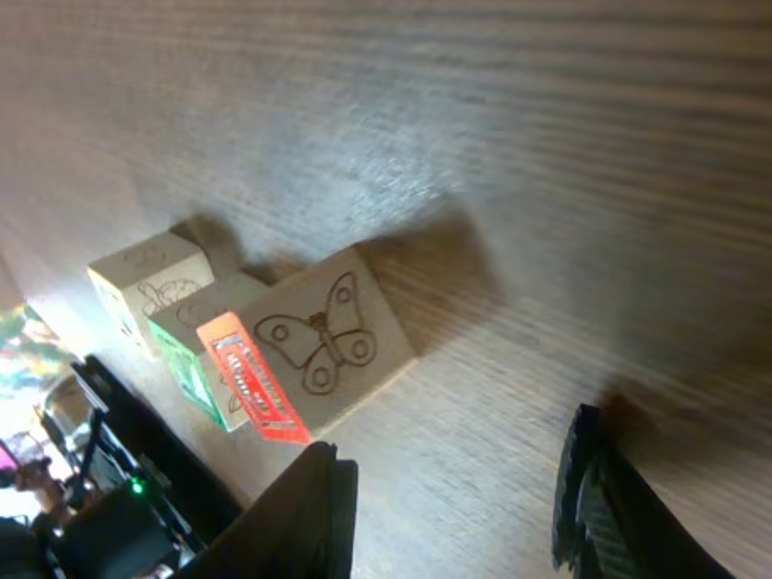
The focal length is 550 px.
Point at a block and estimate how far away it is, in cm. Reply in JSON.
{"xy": [307, 350], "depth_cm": 11.1}
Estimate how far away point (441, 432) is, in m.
0.132
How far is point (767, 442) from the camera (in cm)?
7.3
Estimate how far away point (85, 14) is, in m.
0.165
